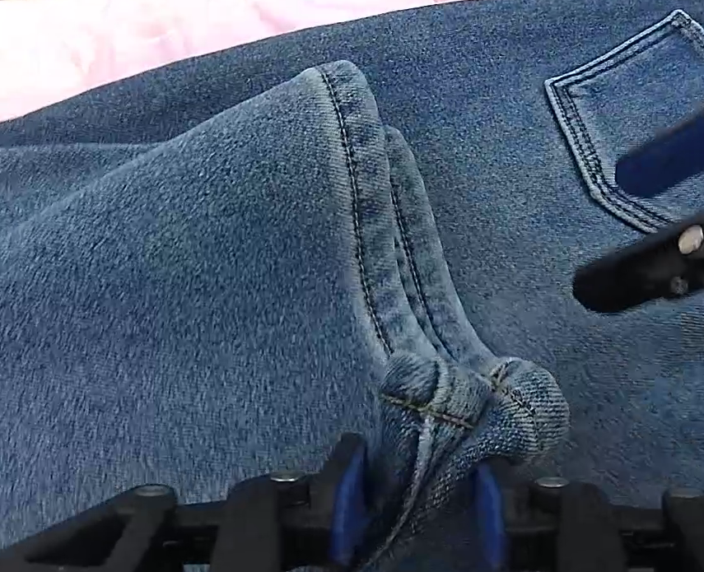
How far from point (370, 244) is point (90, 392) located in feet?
0.282

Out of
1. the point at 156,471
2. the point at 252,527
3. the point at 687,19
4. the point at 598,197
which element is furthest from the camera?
the point at 687,19

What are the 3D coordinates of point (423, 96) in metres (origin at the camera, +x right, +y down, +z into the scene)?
(0.029, -0.079, 0.244)

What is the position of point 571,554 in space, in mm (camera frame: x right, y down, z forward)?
(29, 36, 73)

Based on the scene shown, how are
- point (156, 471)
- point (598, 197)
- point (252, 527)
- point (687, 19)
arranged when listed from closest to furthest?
point (252, 527) < point (156, 471) < point (598, 197) < point (687, 19)

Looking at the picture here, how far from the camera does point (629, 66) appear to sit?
266mm

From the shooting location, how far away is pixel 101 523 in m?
0.083

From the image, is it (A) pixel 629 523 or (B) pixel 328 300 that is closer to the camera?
(A) pixel 629 523

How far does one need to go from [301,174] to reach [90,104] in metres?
0.116

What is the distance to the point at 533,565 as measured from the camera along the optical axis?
86 millimetres

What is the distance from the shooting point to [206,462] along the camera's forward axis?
0.479 ft

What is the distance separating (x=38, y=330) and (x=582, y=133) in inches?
8.76

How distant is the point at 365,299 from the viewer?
6.46 inches

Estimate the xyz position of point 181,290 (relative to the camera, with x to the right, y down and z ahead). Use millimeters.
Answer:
(-46, 1, 159)

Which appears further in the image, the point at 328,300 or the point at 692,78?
the point at 692,78

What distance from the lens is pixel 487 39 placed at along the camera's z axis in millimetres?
261

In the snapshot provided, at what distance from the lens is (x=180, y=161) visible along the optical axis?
0.161 m

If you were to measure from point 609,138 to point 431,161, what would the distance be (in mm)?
86

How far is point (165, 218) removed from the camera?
15.8cm

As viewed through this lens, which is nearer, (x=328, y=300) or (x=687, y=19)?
(x=328, y=300)

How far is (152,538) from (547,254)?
0.577 ft

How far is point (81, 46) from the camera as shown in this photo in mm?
272

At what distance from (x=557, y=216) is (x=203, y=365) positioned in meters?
0.145
